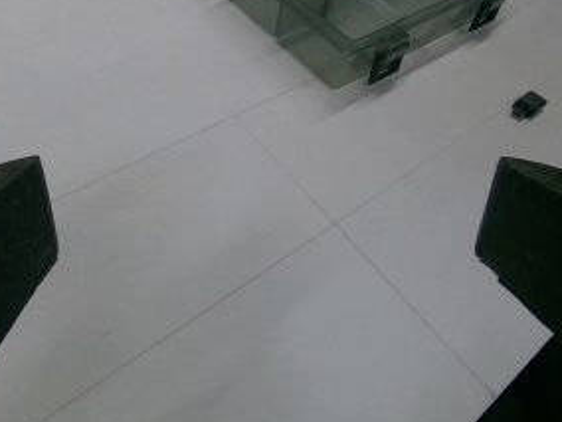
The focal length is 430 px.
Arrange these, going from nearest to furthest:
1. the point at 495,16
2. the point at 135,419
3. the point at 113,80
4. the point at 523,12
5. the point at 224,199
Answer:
the point at 135,419 < the point at 224,199 < the point at 113,80 < the point at 495,16 < the point at 523,12

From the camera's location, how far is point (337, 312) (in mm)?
211

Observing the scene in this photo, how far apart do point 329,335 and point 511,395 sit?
0.09 m

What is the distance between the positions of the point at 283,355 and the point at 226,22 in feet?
0.79

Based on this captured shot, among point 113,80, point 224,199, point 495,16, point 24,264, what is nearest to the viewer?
point 24,264

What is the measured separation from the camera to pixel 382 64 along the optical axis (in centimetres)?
28.3

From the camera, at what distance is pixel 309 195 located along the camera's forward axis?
244 mm

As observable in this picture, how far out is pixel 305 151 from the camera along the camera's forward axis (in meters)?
0.26

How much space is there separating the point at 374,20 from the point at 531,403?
237 mm

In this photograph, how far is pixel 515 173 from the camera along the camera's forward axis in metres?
0.09

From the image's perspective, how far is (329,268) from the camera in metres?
0.22

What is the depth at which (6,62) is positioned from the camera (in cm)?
25.5

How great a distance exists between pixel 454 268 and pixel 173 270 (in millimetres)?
147

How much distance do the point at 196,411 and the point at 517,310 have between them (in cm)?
16.7

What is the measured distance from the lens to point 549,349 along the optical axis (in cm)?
22.2

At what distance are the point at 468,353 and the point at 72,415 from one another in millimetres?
179

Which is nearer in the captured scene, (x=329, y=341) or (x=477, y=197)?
(x=329, y=341)

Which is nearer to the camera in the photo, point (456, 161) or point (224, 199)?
point (224, 199)

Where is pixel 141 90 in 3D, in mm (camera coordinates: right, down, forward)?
(-89, -77, 264)

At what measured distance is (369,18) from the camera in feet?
0.98

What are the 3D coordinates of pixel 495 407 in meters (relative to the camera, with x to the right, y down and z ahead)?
(0.095, 0.087, 0.201)

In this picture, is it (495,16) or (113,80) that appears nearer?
(113,80)

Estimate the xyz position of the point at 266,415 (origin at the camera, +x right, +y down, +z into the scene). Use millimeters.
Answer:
(-7, 85, 180)
